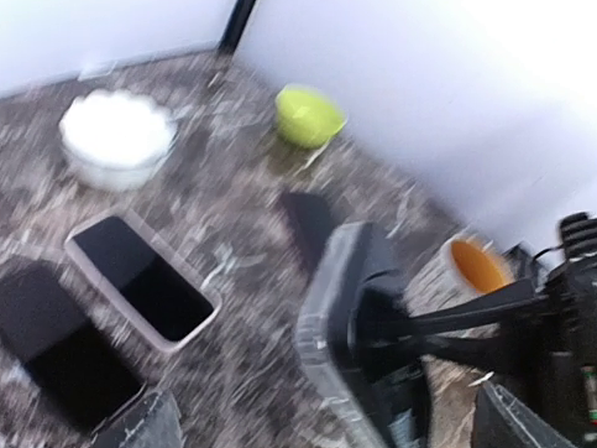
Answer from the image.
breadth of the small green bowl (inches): 4.2
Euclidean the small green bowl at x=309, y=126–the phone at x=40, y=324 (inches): 17.7
